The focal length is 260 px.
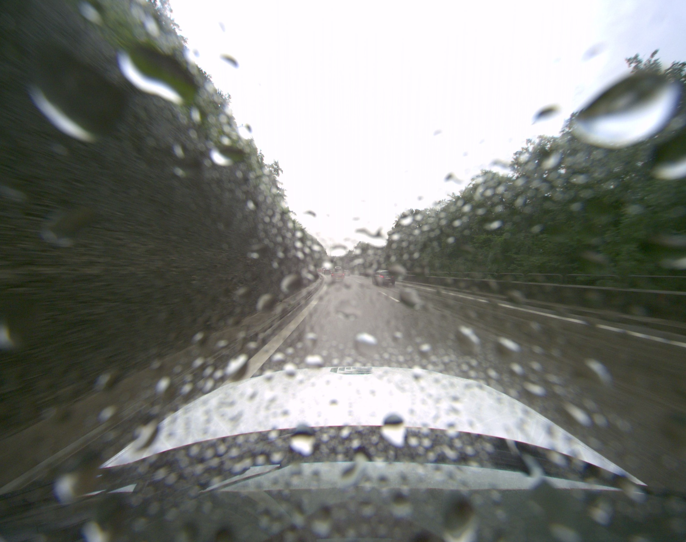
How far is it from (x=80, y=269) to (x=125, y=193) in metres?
1.68

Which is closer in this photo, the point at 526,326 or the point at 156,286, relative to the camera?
the point at 156,286

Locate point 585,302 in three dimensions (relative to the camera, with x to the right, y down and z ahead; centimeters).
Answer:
(807, 112, 873)

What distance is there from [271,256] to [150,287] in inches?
318

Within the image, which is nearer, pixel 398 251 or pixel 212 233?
pixel 212 233

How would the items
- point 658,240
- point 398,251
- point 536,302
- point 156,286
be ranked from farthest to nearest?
point 398,251, point 658,240, point 536,302, point 156,286

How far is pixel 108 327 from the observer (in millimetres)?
3384

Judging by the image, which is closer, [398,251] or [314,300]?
[314,300]

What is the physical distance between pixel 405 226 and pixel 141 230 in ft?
212

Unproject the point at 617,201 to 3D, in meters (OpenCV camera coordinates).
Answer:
(15.90, -3.97, 15.11)

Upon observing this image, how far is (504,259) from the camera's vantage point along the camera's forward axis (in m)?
25.6

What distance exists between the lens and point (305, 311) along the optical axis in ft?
31.6

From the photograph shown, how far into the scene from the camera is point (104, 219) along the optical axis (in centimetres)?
370

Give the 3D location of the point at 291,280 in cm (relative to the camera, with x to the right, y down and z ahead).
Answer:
(-331, 66, 1519)

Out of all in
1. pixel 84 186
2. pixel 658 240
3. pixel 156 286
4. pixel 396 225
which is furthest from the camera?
pixel 396 225

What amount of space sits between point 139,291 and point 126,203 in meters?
1.48

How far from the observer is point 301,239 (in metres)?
28.0

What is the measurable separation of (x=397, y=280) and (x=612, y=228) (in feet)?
47.6

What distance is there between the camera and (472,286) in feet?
53.6

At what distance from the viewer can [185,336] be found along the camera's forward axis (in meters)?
4.71

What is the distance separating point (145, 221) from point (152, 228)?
16 cm

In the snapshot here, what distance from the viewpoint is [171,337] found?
4408mm

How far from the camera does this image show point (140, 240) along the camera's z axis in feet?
14.1
